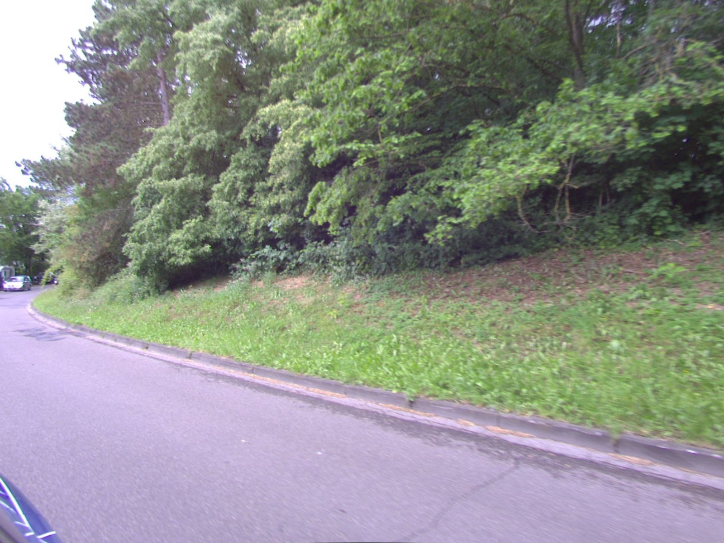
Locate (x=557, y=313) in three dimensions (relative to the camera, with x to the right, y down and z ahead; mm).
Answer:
(2710, 565, 6219)

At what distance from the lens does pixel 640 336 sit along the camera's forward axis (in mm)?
5190

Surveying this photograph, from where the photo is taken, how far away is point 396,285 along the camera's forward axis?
31.3 feet

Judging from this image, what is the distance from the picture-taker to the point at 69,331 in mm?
14703

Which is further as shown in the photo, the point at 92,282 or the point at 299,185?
the point at 92,282

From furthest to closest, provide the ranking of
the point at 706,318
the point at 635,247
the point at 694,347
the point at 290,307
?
the point at 290,307, the point at 635,247, the point at 706,318, the point at 694,347

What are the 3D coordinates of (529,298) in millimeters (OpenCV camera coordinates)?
(2623, 417, 7034)

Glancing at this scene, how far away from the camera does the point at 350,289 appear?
10213 millimetres

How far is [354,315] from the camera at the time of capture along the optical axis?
8488 millimetres

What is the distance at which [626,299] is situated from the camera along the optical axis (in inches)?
238

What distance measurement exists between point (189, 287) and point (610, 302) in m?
14.2

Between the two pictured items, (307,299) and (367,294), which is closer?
(367,294)

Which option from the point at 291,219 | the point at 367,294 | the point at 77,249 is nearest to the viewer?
the point at 367,294

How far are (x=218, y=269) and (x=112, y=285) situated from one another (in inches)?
250

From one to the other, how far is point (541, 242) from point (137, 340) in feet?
30.2

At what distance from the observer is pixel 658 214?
739cm

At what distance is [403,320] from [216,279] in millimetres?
9922

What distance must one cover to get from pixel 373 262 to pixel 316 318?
241cm

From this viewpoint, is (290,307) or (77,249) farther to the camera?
(77,249)

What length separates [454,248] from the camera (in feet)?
31.0

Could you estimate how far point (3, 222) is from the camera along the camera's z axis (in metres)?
65.4

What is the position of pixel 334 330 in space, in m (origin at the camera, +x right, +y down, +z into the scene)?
(-0.51, 1.02, 8.15)

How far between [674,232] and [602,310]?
2.94 m
